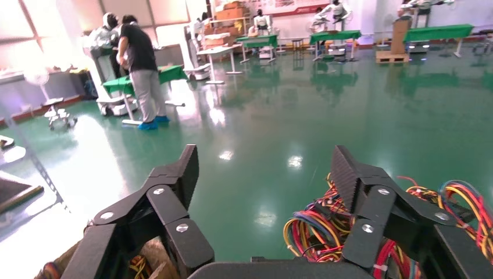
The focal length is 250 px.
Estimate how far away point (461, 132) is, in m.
2.704
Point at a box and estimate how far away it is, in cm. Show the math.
Location: (230, 14)
Endpoints: (215, 16), (244, 11)
Span in pixels = √((244 − 215)² + (16 − 11)²) = 29 px
Real span ≈ 96.5 cm
Distance from the camera = focal length × real span / span in pixels = 250 × 96.5 / 29 = 831.9 cm
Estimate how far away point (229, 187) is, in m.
2.247
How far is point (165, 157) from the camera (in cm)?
288.3
